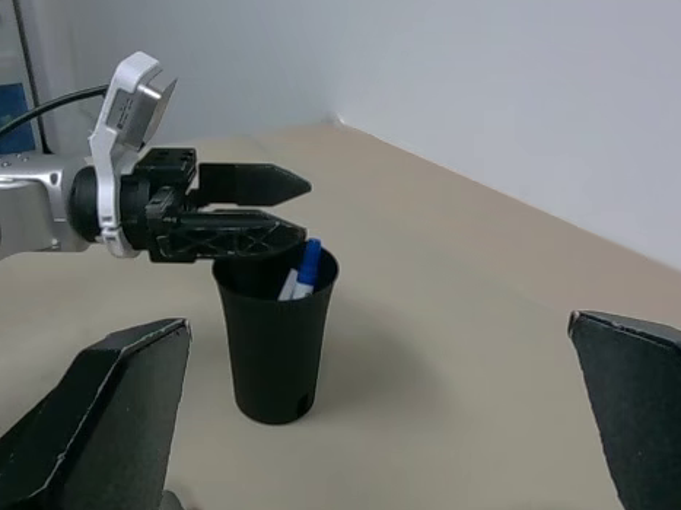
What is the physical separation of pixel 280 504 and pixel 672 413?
311mm

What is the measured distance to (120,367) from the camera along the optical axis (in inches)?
2.86

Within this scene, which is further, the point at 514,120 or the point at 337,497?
the point at 514,120

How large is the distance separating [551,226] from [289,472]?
0.458 meters

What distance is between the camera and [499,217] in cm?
69.8

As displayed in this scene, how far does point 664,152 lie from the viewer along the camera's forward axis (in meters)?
0.612

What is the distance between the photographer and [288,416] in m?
0.404

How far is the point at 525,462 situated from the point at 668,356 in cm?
35.0

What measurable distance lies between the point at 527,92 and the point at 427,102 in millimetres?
172

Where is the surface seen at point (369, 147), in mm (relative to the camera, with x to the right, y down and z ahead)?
(42, -159, 868)

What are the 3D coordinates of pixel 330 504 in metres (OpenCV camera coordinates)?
(-0.007, 0.155, 0.350)

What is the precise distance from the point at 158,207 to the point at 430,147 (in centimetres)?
60.9

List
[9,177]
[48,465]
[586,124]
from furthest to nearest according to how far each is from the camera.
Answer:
1. [586,124]
2. [9,177]
3. [48,465]

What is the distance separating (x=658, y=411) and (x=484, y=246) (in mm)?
572

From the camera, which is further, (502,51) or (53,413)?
(502,51)

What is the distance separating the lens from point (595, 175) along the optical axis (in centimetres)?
68.1

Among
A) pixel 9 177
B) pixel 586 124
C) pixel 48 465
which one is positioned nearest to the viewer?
pixel 48 465

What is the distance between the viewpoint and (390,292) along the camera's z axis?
559 millimetres

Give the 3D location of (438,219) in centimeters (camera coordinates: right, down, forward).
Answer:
(11.4, -4.1, 68.9)

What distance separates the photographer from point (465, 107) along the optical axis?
79.8 centimetres

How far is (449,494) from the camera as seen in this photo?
1.198 ft

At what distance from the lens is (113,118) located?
1.071ft

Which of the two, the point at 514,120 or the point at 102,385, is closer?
the point at 102,385
